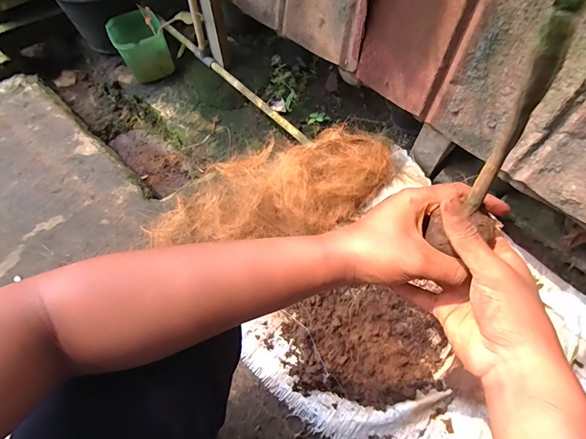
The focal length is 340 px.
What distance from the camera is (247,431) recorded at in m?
0.642

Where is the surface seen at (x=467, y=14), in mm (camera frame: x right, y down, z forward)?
(266, -315, 511)

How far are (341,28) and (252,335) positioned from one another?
670 mm

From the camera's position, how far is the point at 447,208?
10.23 inches

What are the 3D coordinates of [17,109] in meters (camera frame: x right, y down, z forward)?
(-0.853, -0.341, 1.042)

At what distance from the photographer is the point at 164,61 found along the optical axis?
3.491 ft

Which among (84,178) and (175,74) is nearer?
(84,178)

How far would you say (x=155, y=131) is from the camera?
1.158m

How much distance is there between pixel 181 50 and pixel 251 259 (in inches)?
42.55

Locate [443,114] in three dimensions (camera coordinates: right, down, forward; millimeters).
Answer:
(286, -200, 638)

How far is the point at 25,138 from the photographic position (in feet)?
3.241

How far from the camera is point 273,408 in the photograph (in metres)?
0.660

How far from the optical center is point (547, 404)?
21.9cm

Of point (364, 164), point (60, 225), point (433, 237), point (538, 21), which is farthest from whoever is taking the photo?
point (60, 225)

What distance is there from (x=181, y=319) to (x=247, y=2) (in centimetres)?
84.9

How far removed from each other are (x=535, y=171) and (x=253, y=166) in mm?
624

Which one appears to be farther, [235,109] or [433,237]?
[235,109]

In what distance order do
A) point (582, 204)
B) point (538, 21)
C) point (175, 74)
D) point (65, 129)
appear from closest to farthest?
point (538, 21), point (582, 204), point (65, 129), point (175, 74)

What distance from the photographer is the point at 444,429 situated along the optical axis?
64.2 cm

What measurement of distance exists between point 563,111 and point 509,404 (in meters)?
0.467

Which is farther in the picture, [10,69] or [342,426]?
[10,69]

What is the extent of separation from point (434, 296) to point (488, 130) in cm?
41.5

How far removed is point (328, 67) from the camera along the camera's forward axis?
42.87 inches
